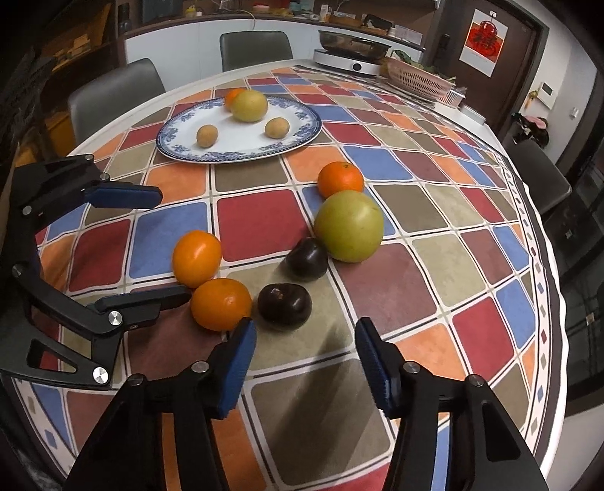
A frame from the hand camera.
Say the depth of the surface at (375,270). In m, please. It's about 0.167 m away.
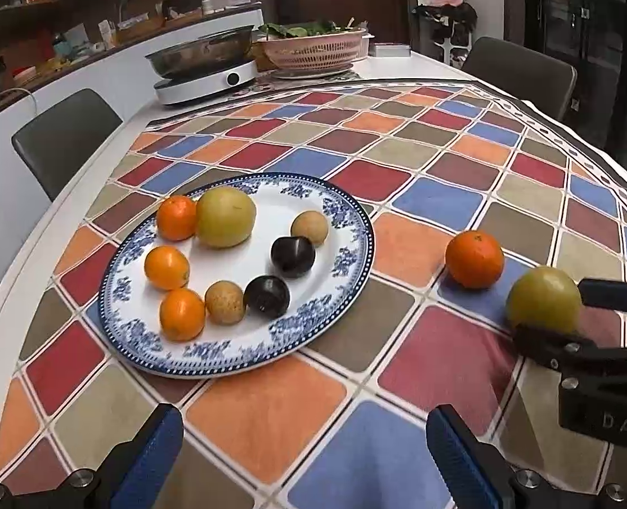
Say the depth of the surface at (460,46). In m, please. It's about 1.702 m away.
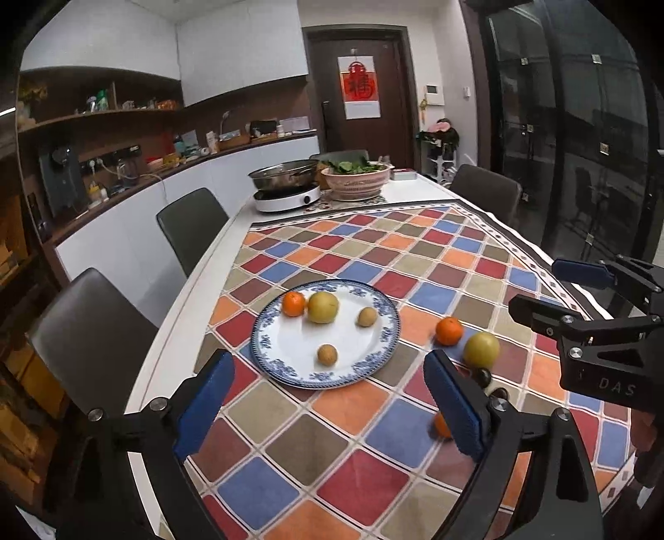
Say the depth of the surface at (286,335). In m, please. It's about 0.371 m away.
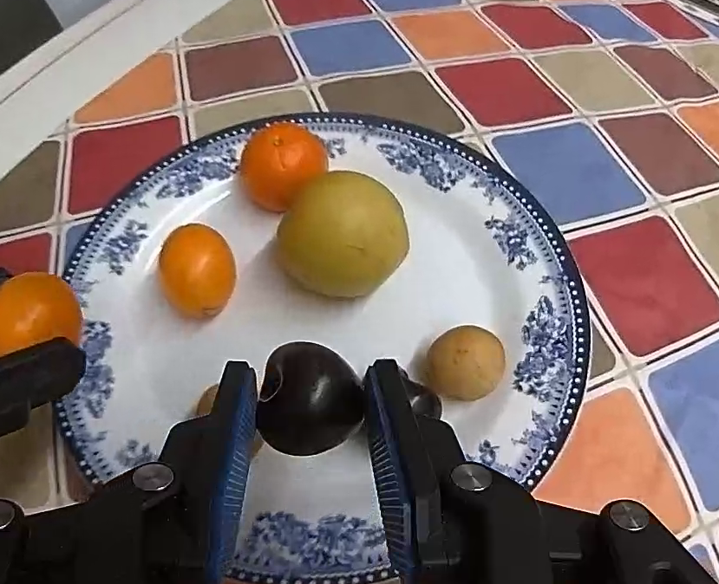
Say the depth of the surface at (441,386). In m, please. It's about 0.183 m away.
